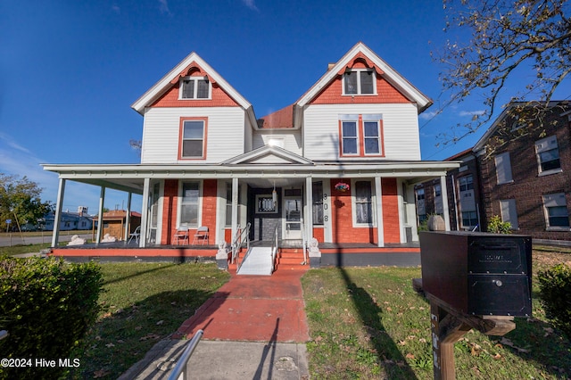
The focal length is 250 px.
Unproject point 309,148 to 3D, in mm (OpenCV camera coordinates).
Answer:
(1113, -1954, 11578)

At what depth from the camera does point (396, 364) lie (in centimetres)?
319

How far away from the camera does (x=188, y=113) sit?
11852mm

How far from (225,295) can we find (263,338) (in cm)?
238

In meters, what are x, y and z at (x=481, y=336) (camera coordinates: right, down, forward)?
(3.08, 2.31, 3.87)

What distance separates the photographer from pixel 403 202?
1127 cm

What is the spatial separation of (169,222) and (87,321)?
9012 millimetres

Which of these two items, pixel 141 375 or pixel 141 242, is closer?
pixel 141 375

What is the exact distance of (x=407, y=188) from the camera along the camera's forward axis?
452 inches

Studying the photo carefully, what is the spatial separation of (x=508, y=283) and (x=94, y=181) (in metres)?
13.8

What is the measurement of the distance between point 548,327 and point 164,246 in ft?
36.8

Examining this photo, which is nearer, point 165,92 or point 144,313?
point 144,313

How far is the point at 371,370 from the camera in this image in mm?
3062

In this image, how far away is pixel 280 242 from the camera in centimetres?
1088

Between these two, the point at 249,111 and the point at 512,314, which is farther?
the point at 249,111

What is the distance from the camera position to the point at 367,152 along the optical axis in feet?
37.6

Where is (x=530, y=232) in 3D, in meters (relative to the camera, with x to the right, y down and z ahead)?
(15.14, 2.62, 15.20)

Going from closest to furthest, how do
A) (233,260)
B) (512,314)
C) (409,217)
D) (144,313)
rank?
1. (512,314)
2. (144,313)
3. (233,260)
4. (409,217)

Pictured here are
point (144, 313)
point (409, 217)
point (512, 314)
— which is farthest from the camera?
point (409, 217)

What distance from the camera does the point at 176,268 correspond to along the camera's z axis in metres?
8.58

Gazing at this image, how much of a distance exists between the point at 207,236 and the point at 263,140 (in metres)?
5.98

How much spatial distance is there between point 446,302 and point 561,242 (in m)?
18.7

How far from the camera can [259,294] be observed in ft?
20.1
